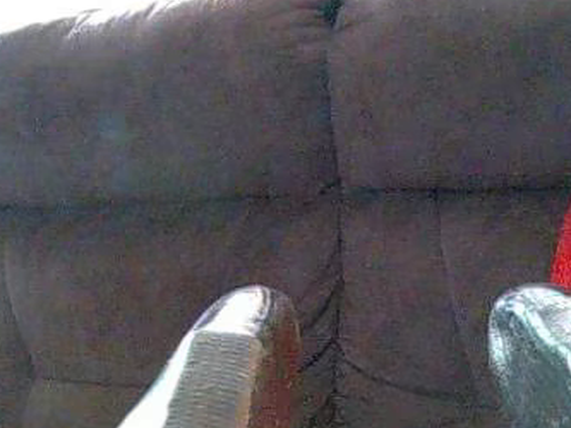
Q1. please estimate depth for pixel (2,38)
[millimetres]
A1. Estimated at 850mm.

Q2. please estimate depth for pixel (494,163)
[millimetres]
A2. Estimated at 572mm.

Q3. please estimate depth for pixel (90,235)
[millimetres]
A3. Estimated at 800mm.

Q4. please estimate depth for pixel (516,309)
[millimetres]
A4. Estimated at 88mm.

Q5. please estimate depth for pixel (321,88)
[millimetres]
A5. Estimated at 653mm.

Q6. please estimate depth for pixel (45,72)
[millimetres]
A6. Estimated at 797mm.

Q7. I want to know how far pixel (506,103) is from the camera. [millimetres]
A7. Looks like 554mm.

